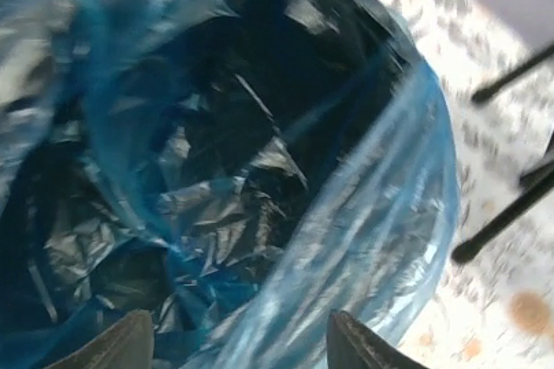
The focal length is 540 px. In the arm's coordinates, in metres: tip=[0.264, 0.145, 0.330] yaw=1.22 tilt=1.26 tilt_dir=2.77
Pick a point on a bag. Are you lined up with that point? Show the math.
Bag: pixel (168, 118)
Spot straight below the gripper: (233, 349)
Gap right in the picture ~ -0.036 m
Gap up in the picture ~ 0.153 m
Picture right, in the arm's axes = (cos(yaw), sin(yaw)) = (cos(1.22), sin(1.22)) = (0.344, 0.939)
Picture up, in the arm's axes = (-sin(yaw), cos(yaw)) = (-0.939, 0.344)
Move = gap right * picture right + gap up * picture up = -0.036 * (0.344, 0.939) + 0.153 * (-0.939, 0.344) = (-0.156, 0.019) m
Target = tip + move = (0.264, 0.145) + (-0.156, 0.019) = (0.108, 0.164) m
Distance to move = sqrt((-0.156)**2 + 0.019**2) = 0.157 m
Lined up (within 0.02 m)? 0.157 >= 0.02, so no
